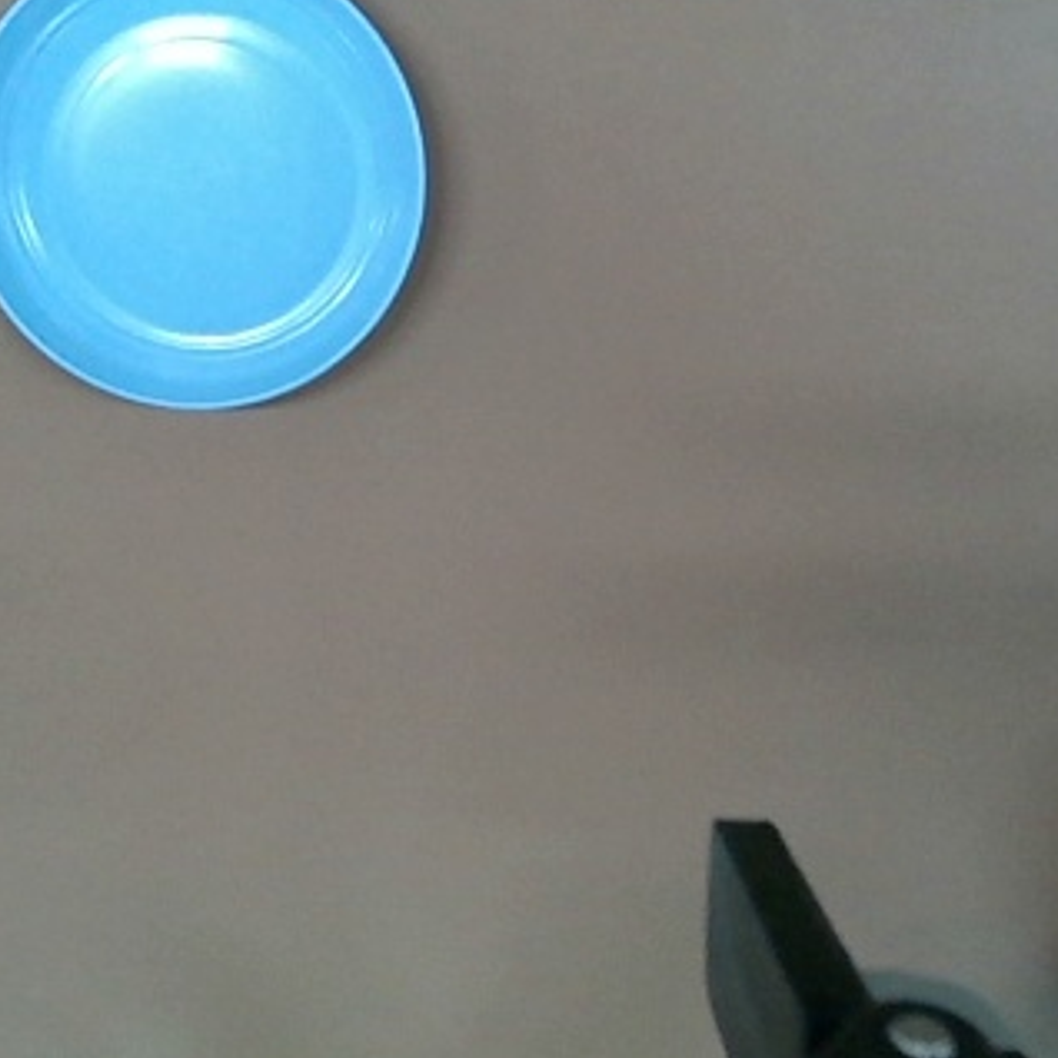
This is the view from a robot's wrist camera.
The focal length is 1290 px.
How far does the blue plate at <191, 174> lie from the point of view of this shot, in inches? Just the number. 21.9
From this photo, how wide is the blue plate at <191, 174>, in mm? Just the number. 201
